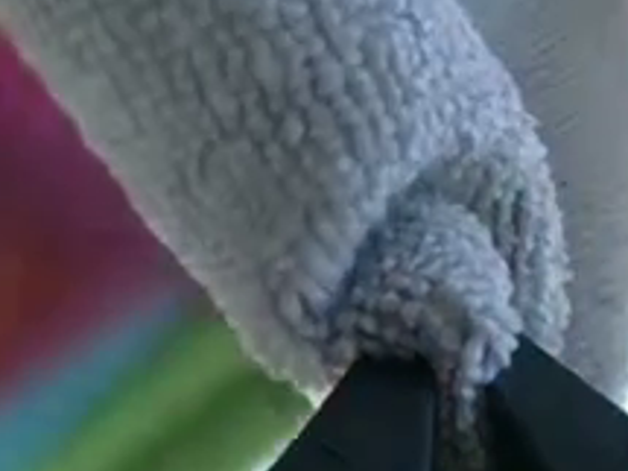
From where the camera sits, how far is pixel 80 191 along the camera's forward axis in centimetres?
15.7

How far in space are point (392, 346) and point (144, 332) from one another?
0.227 feet

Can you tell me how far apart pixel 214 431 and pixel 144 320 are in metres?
0.021

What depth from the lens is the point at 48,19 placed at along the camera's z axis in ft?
0.330

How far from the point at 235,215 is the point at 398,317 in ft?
0.067

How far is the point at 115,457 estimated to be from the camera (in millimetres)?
151

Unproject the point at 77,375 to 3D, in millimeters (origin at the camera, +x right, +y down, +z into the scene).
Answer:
(-37, 22, 150)

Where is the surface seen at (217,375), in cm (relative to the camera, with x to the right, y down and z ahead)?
(-1.5, 2.3, 15.5)

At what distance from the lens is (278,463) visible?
0.072m

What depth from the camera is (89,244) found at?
15.4 centimetres

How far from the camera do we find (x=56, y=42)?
10.1 centimetres

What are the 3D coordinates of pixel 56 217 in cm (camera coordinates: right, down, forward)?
(-4.2, -0.3, 15.6)

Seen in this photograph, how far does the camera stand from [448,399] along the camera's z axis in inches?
3.48

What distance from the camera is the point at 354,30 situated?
3.91 inches

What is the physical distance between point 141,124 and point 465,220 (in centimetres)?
3.6

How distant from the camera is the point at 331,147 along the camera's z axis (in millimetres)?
97

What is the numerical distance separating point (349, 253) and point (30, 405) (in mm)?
74
